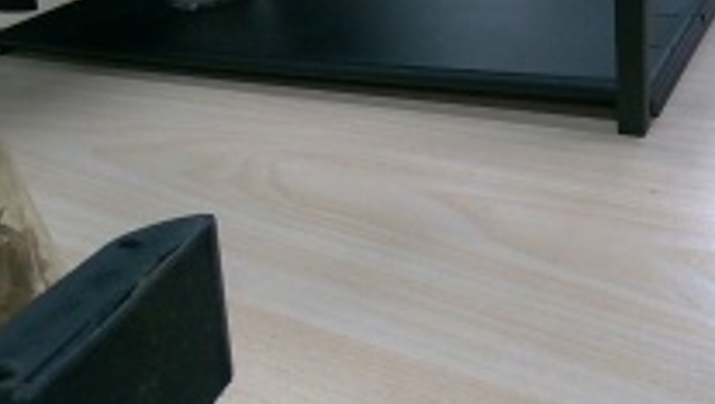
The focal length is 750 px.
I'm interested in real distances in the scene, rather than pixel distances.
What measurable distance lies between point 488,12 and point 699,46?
10.8 centimetres

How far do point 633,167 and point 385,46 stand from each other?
15.5cm

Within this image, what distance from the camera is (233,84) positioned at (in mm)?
372

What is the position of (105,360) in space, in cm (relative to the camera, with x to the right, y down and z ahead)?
(-2.2, 1.4, 7.3)

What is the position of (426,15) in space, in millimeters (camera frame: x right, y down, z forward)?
(37, -98, 391)

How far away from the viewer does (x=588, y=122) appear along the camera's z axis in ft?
0.909

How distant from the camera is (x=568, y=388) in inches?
6.71

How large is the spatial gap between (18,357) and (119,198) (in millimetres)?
233

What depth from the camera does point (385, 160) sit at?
28.0 centimetres

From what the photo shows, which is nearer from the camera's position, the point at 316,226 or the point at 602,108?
the point at 316,226

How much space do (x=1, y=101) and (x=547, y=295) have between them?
0.316 m

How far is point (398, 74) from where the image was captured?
0.315 m

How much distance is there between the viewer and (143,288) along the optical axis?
80 millimetres

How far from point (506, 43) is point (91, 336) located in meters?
0.295

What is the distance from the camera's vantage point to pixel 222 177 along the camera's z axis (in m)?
0.293

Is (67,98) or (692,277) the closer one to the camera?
(692,277)

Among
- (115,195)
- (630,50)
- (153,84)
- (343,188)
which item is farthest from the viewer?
(153,84)

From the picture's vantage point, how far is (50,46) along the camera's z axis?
440 millimetres

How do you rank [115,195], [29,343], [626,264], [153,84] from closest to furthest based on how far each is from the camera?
[29,343] < [626,264] < [115,195] < [153,84]

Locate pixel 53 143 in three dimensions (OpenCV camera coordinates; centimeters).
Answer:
(-12.9, -2.6, 34.9)

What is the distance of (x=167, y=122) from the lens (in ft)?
1.140

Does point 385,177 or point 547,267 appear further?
point 385,177

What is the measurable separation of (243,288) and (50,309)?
0.509 ft
